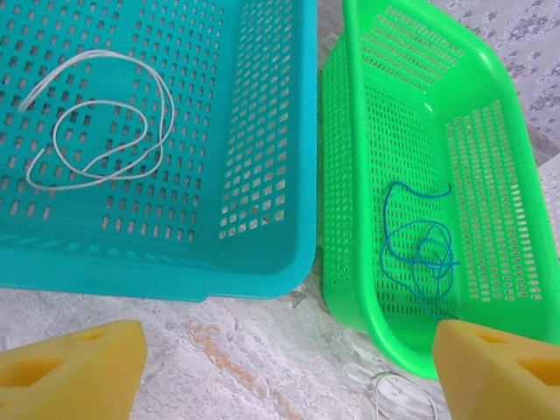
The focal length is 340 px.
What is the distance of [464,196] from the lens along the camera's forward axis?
1.412ft

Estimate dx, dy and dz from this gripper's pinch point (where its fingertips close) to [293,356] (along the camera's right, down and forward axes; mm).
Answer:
(7, 89, 197)

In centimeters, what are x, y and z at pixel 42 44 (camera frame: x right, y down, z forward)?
(-18.4, -12.7, 25.8)

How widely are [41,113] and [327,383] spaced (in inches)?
12.25

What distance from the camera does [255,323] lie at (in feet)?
0.924

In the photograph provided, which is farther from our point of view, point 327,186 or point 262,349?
point 327,186

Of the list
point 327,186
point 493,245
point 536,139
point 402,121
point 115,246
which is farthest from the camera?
point 536,139

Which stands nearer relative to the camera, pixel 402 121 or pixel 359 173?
pixel 359 173

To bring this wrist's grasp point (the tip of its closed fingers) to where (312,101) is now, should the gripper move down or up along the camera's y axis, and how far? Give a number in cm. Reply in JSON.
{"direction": "up", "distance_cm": 10.9}

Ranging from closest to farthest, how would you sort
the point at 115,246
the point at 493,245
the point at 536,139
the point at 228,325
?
the point at 115,246 < the point at 228,325 < the point at 493,245 < the point at 536,139

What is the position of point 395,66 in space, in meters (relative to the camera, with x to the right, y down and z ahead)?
(0.142, -0.182, 0.433)

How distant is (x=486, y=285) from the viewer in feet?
1.270

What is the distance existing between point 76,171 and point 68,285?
0.132 m

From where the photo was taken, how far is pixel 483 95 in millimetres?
437

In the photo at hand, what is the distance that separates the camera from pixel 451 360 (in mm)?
85

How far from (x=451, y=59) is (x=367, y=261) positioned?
33.6 centimetres

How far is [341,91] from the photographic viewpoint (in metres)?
0.324

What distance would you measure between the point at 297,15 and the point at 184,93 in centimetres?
11.7

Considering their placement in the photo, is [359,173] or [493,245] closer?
[359,173]

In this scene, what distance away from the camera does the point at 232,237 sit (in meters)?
0.254

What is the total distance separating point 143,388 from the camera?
23.1cm

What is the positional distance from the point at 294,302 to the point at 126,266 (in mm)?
181

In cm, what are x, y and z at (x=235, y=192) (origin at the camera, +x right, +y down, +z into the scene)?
(-3.8, -1.4, 27.1)

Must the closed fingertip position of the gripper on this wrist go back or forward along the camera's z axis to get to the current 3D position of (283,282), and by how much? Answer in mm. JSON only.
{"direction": "forward", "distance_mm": 94}

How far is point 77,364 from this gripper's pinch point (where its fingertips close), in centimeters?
5.0

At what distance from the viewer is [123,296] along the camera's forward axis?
0.492 feet

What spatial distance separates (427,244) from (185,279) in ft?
1.052
